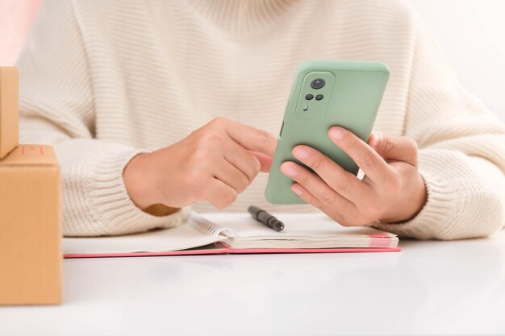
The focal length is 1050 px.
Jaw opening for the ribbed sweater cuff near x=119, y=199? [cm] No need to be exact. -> It's about 9 cm across.
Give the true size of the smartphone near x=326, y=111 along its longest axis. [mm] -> Roughly 162 mm.
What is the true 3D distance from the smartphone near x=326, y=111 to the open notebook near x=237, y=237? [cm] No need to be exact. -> It comes to 15 cm.
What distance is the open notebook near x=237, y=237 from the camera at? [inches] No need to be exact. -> 40 in.
